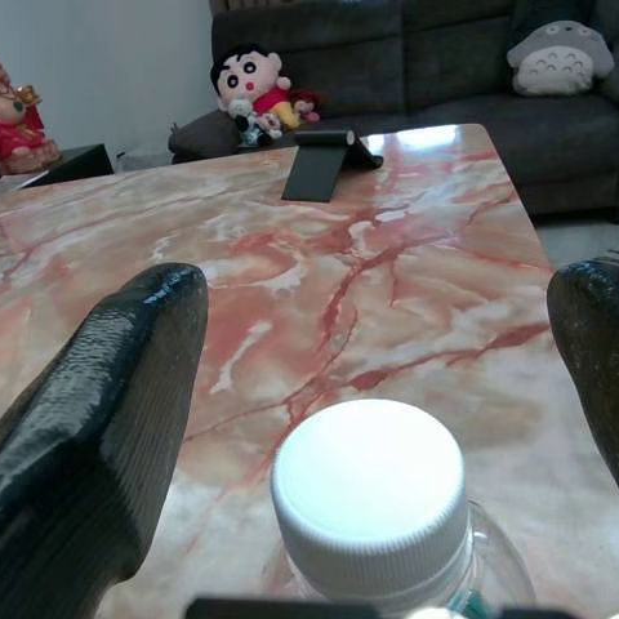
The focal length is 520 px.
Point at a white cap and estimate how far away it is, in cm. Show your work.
Pixel: (368, 504)
Opposite edges: (277, 510), (464, 491)
Span in the image = √((464 - 277)² + (510 - 491)²) = 188 px
True span ≈ 3.0 cm
Distance = focal length · true span / span in the image = 520 · 3.0 / 188 = 8.3 cm
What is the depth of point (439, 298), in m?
0.352
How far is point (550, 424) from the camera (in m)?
0.244
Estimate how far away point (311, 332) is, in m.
0.347
